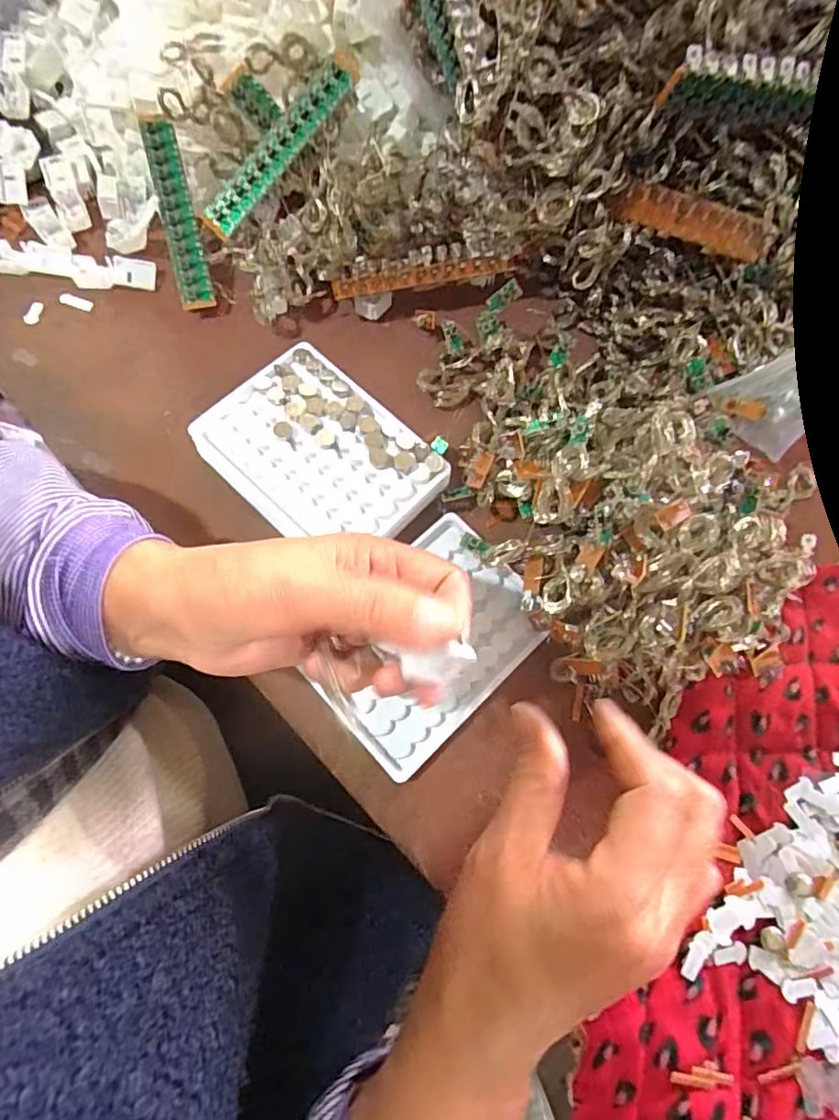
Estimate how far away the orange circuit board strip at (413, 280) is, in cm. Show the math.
Opposite edges: (330, 287), (518, 264)
Physical size: about 13.0 cm
Size in pixels = sqrt((518 - 330)^2 + (287 - 264)^2) = 189 px
Focal length: about 520 px
Distance from the camera = focal length * physical size / size in pixels = 520 * 13.0 / 189 = 35.8 cm
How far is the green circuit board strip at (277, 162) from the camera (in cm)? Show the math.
Opposite edges: (344, 68), (210, 229)
Physical size: about 13.2 cm
Size in pixels = sqrt((344 - 210)^2 + (229 - 68)^2) = 209 px
Distance from the camera = focal length * physical size / size in pixels = 520 * 13.2 / 209 = 32.8 cm
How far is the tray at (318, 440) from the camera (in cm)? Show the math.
Opposite edges: (241, 384), (400, 532)
Physical size: about 13.4 cm
Size in pixels = sqrt((400 - 241)^2 + (532 - 384)^2) = 217 px
Distance from the camera = focal length * physical size / size in pixels = 520 * 13.4 / 217 = 32.1 cm
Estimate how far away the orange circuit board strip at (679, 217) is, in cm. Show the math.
Opposite edges: (616, 196), (766, 246)
Physical size: about 10.4 cm
Size in pixels = sqrt((766 - 616)^2 + (246 - 196)^2) = 158 px
Distance from the camera = focal length * physical size / size in pixels = 520 * 10.4 / 158 = 34.2 cm
